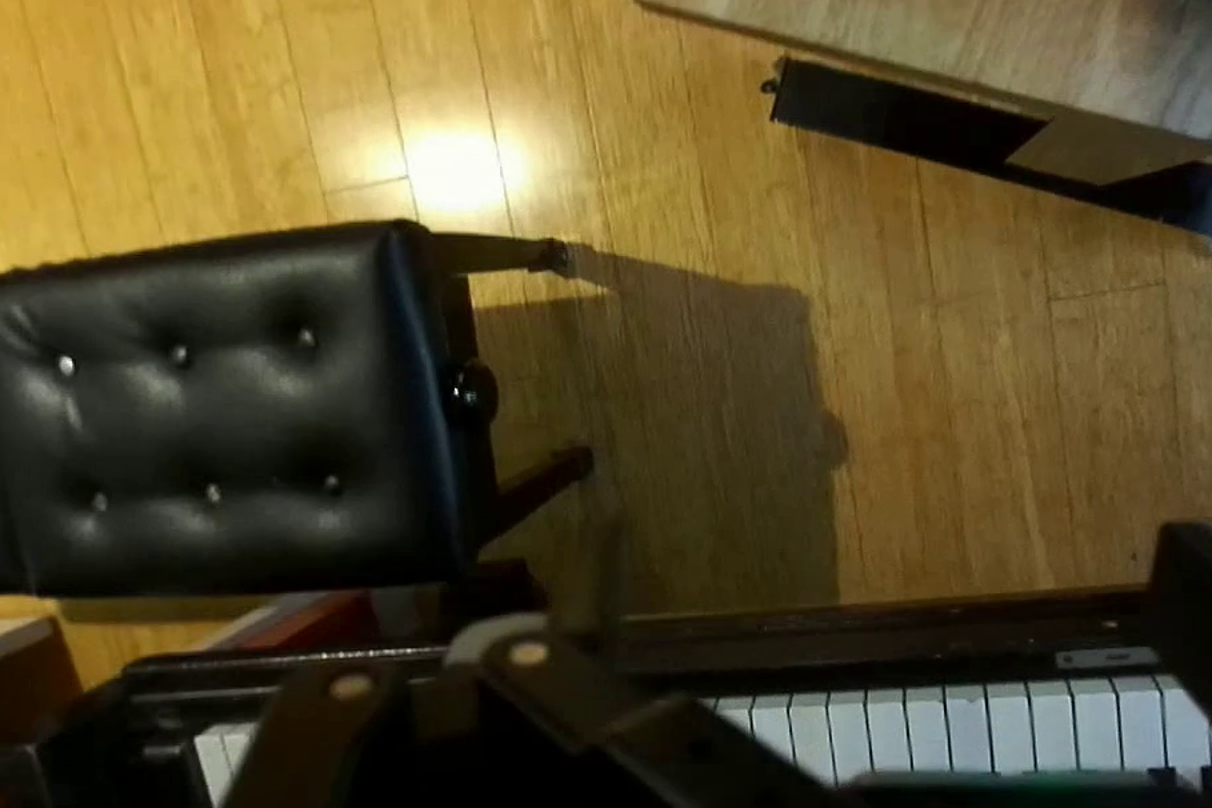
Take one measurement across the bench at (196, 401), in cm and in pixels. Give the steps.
Actual size ≈ 36.3 cm
Opposite edges: (191, 244), (203, 594)
Size in pixels = sqrt((203 - 191)^2 + (594 - 244)^2) = 350 px
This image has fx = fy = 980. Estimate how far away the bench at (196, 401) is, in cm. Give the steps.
Depth = focal length * actual size / size in pixels = 980 * 36.3 / 350 = 101.6 cm
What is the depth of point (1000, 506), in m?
1.279
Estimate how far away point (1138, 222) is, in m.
1.185
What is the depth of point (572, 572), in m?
1.428
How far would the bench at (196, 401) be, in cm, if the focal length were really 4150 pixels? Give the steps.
Depth = focal length * actual size / size in pixels = 4150 * 36.3 / 350 = 430.4 cm
